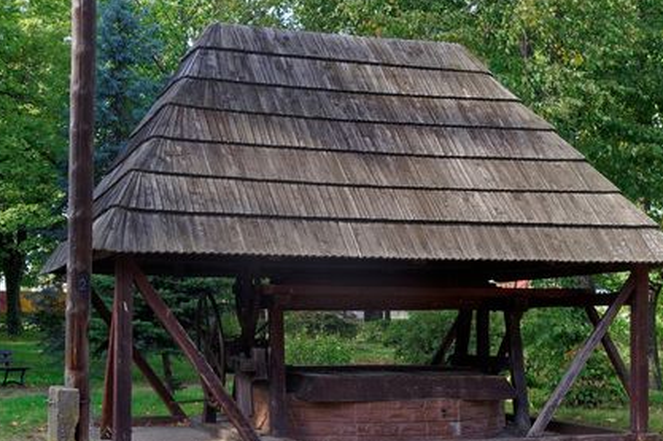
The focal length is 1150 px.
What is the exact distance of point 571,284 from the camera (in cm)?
2317

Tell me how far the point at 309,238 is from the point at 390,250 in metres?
0.87

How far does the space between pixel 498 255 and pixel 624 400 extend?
8.82m

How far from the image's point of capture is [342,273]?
15354 millimetres

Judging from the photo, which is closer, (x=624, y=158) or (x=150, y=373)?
(x=150, y=373)

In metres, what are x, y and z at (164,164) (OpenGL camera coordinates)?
(-1.77, 0.59, -12.29)

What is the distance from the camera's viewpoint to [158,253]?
1138cm

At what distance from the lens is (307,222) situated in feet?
40.3

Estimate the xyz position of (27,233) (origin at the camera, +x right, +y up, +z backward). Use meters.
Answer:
(-8.82, -0.37, -33.77)

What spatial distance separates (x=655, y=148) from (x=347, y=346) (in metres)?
10.6

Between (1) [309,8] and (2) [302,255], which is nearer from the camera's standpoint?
(2) [302,255]

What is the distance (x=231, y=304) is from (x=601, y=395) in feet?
28.2

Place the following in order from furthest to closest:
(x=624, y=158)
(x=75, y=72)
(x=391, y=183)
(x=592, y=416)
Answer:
(x=624, y=158)
(x=592, y=416)
(x=391, y=183)
(x=75, y=72)

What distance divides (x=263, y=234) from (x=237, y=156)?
4.33 feet

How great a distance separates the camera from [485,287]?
46.9 feet

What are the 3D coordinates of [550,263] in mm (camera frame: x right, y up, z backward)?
(2566, -502, -13342)

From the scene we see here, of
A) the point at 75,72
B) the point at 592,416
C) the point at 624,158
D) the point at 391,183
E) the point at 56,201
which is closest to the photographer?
the point at 75,72

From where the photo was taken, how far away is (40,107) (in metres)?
29.4

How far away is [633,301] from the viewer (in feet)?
44.6

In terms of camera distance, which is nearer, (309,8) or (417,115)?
(417,115)

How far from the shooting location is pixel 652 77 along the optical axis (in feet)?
72.0

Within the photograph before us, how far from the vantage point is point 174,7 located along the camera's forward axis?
119 feet

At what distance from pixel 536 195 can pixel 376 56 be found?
10.5ft
